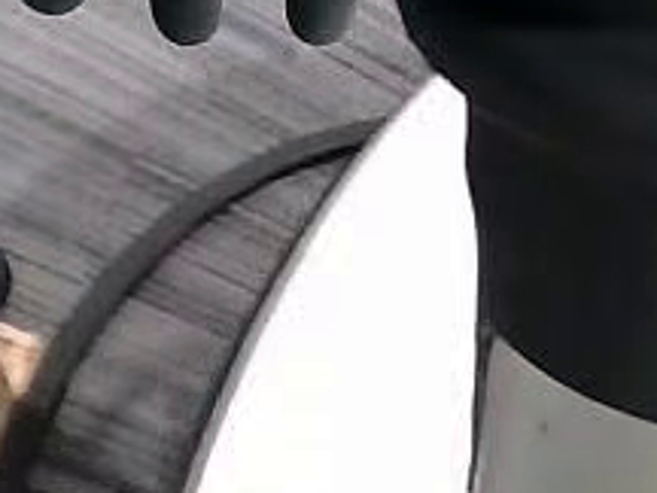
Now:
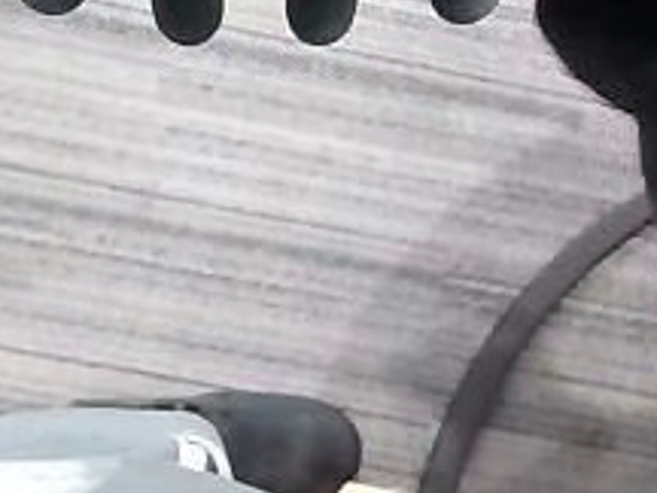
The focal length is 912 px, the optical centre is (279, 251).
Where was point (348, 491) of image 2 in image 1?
out of view
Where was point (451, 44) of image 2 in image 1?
out of view
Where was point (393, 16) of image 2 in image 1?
out of view
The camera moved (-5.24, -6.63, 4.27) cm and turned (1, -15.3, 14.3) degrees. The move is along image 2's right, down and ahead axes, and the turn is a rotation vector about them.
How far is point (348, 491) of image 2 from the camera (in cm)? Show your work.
In image 1: out of view, so can't triangulate
Estimated depth: about 56.3 cm
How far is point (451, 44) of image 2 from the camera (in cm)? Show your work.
In image 1: out of view, so can't triangulate
Estimated depth: about 61.7 cm
